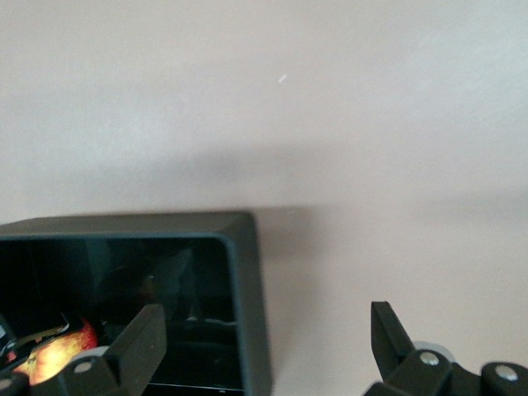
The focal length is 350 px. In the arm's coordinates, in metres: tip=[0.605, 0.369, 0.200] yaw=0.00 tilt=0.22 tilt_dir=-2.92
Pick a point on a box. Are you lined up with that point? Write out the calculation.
Box: at (100, 266)
Spot straight below the gripper: (321, 207)
Offset right in the image: about -0.256 m
Offset up in the image: about -0.075 m
Image right, in the arm's axes = (cos(yaw), sin(yaw)) = (cos(0.00), sin(0.00)) = (1.000, 0.000)
Image up, in the arm's axes = (-sin(yaw), cos(yaw)) = (0.000, 1.000)
Move = offset right * image right + offset up * image up = -0.256 * (1.000, 0.000) + (-0.075) * (0.000, 1.000) = (-0.256, -0.075) m
Goal = tip + move = (0.605, 0.369) + (-0.256, -0.075) = (0.349, 0.294) m
Length of the move = sqrt((-0.256)^2 + (-0.075)^2) = 0.267 m
Lined up (within 0.02 m)? 0.267 >= 0.02, so no
